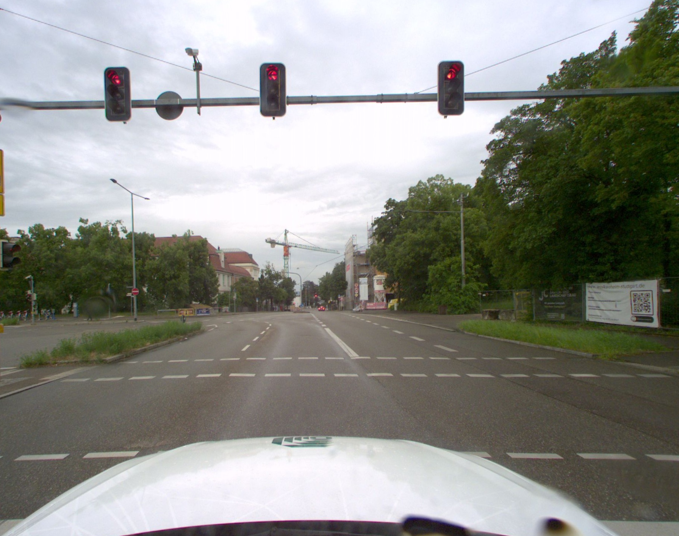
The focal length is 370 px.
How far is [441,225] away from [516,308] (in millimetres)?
14290

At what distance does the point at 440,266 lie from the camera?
35.7 meters

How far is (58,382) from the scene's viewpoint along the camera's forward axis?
6.54m

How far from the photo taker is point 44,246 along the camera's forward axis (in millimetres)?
45590

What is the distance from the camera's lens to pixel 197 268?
56121 mm

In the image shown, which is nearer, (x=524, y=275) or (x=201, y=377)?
(x=201, y=377)

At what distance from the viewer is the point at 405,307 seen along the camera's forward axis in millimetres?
47614

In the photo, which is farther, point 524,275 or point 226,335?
point 524,275

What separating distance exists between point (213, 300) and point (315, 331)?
49376 mm

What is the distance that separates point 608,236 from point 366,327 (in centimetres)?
1141

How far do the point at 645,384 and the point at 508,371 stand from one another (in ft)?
6.96

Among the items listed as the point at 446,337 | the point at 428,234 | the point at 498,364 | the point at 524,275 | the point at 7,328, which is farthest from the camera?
the point at 428,234

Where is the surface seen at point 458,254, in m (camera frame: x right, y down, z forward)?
(11.48, -1.18, 38.30)

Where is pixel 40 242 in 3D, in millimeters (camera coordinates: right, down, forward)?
(-41181, -3624, 46396)

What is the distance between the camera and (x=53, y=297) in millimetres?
43914

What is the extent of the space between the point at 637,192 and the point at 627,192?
3.22 m

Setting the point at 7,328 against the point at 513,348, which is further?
the point at 7,328

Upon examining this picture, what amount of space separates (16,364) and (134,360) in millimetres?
3511

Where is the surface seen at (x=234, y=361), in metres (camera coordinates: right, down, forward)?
(-2.68, 2.33, 8.88)

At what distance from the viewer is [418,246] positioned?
3905cm

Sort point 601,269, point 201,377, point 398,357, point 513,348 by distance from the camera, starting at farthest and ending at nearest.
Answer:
point 601,269 → point 513,348 → point 398,357 → point 201,377

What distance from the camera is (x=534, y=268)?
67.2 ft

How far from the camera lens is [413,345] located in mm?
12740
